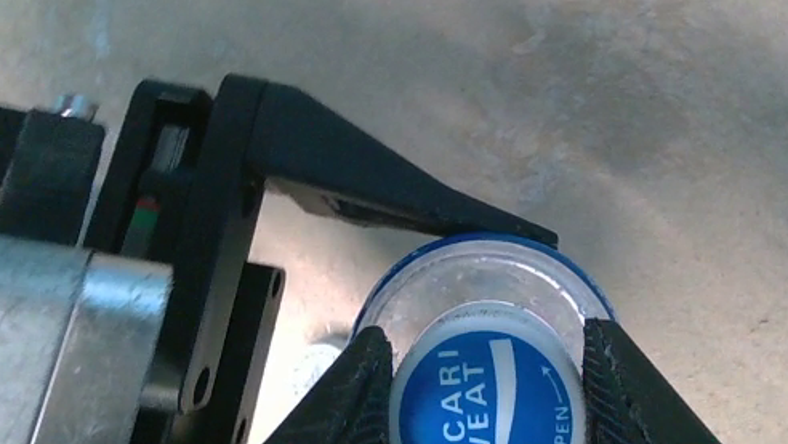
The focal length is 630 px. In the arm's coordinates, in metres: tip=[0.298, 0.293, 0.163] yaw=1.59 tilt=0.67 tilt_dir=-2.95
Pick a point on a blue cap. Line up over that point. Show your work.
Blue cap: at (486, 391)
Where the gripper would land: (490, 357)
Offset right in the picture ≈ 0.000 m
Offset up in the picture ≈ -0.003 m
Picture right, in the arm's axes = (cos(yaw), sin(yaw)) = (cos(1.59), sin(1.59)) = (-0.019, 1.000)
Picture up, in the arm's axes = (-sin(yaw), cos(yaw)) = (-1.000, -0.019)
Move = offset right · picture right + offset up · picture up = 0.000 · (-0.019, 1.000) + (-0.003) · (-1.000, -0.019) = (0.003, 0.000) m
Goal = tip + move = (0.298, 0.293) + (0.003, 0.000) = (0.301, 0.293) m
Distance to move = √(0.003² + 0.000²) = 0.003 m
Lined up before moving (within 0.02 m)? 0.003 < 0.02, so yes
